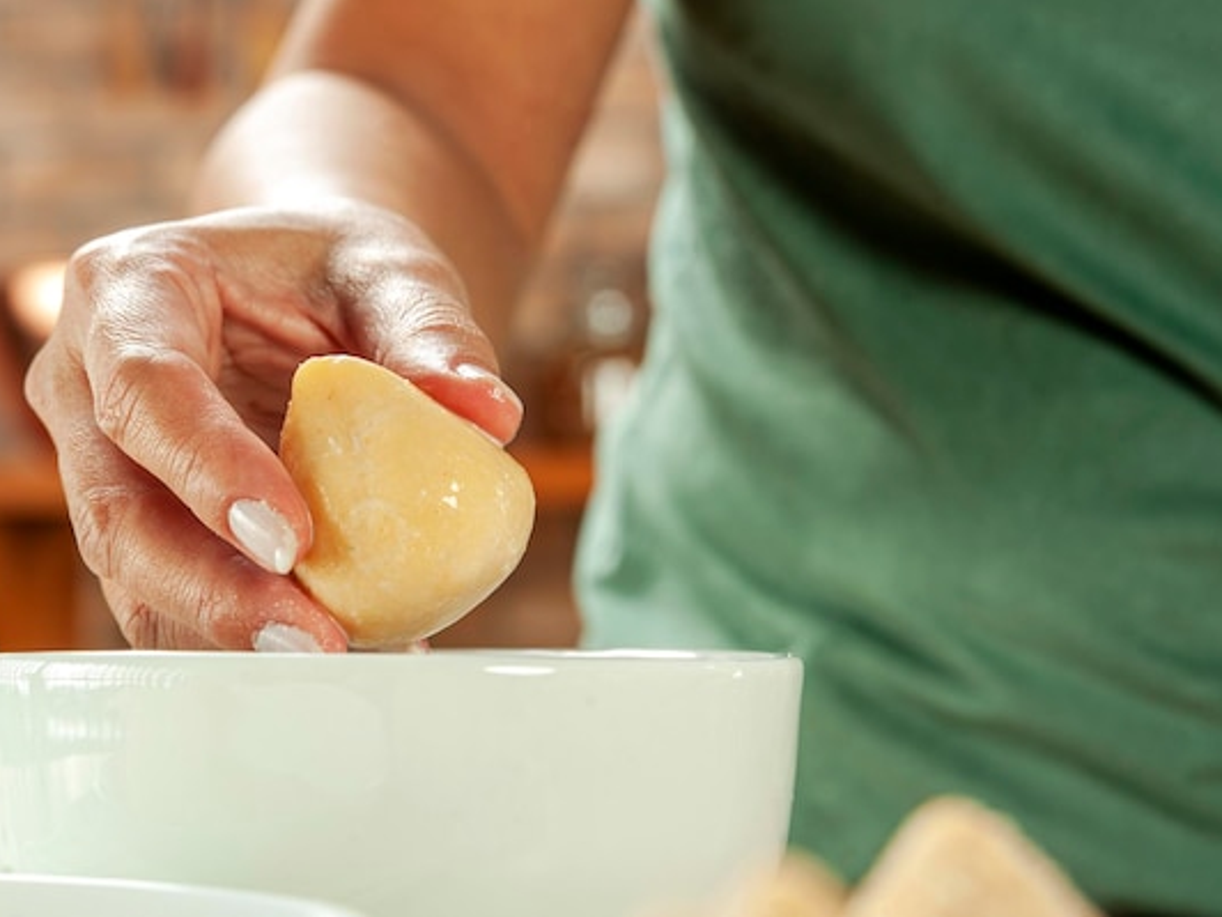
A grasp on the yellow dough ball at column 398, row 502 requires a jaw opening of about 60 mm.
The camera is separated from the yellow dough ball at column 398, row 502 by 616 mm.
